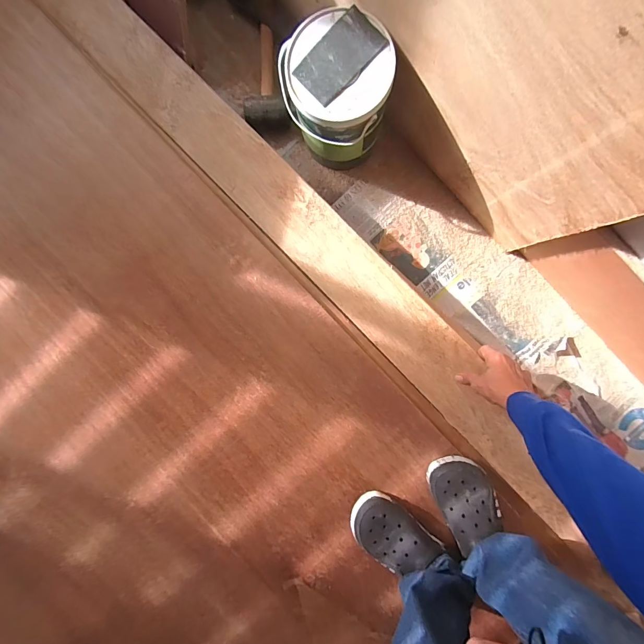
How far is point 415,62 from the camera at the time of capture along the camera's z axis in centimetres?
53.5

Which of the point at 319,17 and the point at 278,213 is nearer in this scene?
the point at 319,17

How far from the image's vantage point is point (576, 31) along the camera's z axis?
327 millimetres

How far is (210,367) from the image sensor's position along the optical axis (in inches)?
29.04

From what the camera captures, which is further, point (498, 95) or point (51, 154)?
point (51, 154)

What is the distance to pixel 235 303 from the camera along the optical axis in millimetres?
727

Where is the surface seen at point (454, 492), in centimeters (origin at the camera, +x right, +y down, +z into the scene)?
(25.8, 33.2, 67.2)

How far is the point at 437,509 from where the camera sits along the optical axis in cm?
71.1

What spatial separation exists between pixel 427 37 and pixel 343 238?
1.061 ft

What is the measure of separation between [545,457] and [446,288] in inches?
15.90

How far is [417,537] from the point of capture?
0.67 metres

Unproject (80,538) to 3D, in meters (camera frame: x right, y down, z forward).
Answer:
(-0.528, 0.475, 0.756)

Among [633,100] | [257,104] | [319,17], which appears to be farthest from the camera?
[257,104]

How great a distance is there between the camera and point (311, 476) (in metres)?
0.74

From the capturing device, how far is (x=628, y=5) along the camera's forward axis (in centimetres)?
28.2

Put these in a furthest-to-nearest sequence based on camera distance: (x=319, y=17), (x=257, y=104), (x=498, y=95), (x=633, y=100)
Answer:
(x=257, y=104), (x=319, y=17), (x=498, y=95), (x=633, y=100)

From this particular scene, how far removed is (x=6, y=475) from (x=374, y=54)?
1.10 meters

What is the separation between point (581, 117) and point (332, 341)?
511 millimetres

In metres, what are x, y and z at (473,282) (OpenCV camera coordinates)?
(0.329, -0.087, 0.750)

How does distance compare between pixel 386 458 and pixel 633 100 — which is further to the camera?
pixel 386 458

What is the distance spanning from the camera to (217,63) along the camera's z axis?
75.2 centimetres

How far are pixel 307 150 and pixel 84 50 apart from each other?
1.655 ft

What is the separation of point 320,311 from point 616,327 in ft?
1.88
